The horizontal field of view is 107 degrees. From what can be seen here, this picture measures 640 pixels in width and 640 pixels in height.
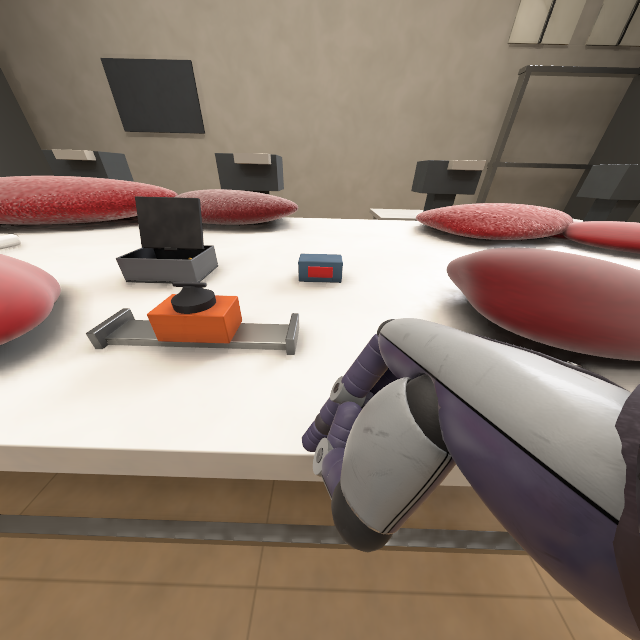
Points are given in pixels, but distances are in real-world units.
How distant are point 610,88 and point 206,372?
5.443 metres

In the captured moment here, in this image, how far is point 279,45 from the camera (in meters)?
2.761

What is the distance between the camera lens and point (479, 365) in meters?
0.063

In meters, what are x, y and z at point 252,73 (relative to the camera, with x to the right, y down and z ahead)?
(-0.839, -3.062, 2.892)

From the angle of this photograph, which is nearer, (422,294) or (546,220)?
(422,294)

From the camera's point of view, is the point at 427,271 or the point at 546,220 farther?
the point at 546,220

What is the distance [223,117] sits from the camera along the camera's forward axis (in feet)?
10.241

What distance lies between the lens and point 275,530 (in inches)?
25.83

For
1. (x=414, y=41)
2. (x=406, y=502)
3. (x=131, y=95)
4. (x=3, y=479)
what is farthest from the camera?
(x=131, y=95)

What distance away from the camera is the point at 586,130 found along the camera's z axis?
10.229ft

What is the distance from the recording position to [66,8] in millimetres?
2642

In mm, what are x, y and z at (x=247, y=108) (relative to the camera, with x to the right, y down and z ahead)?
(-955, -2787, 3068)

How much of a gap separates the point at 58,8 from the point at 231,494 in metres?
5.262

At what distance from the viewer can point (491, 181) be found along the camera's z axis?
10.534 feet

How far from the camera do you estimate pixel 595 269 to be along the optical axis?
309 mm

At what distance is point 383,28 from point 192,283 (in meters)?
4.161

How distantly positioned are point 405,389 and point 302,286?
456mm

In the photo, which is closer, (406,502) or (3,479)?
(406,502)

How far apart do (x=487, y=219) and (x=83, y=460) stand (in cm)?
116.0

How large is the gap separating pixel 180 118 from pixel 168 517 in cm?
430.2

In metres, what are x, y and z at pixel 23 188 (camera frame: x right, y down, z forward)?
(-1.108, -0.491, 0.870)

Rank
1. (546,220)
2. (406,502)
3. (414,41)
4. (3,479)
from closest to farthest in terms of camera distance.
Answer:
(406,502) → (546,220) → (3,479) → (414,41)

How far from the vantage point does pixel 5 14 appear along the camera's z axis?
2675mm
